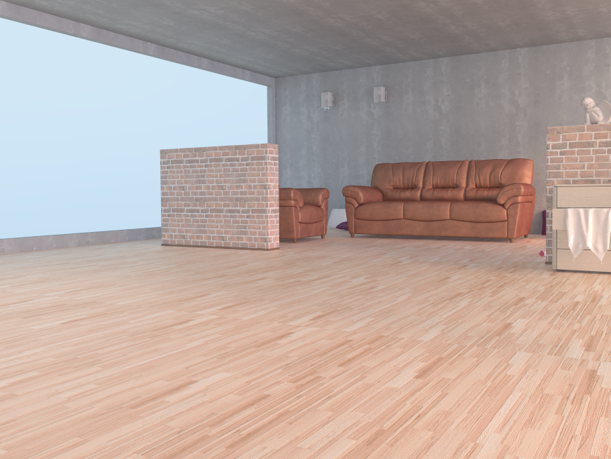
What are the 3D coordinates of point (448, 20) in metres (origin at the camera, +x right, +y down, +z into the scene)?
(1.60, -2.33, 6.92)

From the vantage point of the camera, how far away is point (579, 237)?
4109mm

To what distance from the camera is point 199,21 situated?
678 cm

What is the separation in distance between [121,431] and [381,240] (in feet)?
19.5

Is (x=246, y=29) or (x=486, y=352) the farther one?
(x=246, y=29)

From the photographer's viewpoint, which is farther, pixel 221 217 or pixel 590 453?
pixel 221 217

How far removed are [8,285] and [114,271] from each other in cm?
82

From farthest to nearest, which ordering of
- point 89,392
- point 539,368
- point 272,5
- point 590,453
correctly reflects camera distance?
point 272,5
point 539,368
point 89,392
point 590,453

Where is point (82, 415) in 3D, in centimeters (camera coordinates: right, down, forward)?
(-58, 48, 161)

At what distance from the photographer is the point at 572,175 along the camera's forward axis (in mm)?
4735

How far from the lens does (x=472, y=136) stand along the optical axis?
28.6 ft

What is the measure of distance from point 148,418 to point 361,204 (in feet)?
20.6

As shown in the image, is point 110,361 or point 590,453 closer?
point 590,453

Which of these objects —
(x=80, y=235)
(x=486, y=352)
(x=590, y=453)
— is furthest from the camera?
(x=80, y=235)

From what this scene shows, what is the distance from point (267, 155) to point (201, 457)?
4885mm

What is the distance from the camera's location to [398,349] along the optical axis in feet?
7.48

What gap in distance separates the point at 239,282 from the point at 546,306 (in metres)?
1.83

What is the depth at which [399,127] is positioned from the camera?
9235mm

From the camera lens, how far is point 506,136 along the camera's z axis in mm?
8483

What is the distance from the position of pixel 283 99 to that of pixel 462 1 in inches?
174

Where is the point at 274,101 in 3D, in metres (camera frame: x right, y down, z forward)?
(-0.51, -2.13, 10.27)

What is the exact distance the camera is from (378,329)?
2.62 m

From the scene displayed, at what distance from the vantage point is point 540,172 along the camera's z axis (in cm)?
830
